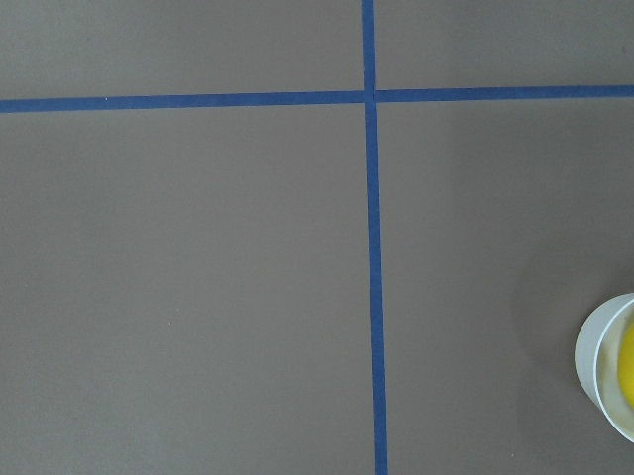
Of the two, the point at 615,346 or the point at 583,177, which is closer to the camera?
the point at 615,346

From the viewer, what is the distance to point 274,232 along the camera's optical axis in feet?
1.204

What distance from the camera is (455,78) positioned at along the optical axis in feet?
1.203

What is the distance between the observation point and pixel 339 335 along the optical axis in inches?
14.58

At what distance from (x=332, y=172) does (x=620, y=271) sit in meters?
0.248

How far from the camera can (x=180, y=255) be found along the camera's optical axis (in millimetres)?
366

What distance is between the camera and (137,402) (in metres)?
0.369

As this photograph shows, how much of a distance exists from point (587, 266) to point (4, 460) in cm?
49.8

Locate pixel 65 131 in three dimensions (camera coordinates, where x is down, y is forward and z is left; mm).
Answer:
(-85, 361, 198)

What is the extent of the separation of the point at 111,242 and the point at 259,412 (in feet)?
0.589

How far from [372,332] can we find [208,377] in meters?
0.137

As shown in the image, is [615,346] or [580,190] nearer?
[615,346]

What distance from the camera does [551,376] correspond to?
0.374 metres

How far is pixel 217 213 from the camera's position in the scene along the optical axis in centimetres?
36.6

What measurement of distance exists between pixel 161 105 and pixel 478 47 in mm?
256

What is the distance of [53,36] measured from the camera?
1.178ft

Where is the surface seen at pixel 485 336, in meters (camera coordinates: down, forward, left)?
(0.079, 0.373, -0.137)

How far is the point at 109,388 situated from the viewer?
0.368m

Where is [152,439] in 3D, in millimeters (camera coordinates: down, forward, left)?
(162, 370, 133)

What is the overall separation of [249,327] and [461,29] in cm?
29.2
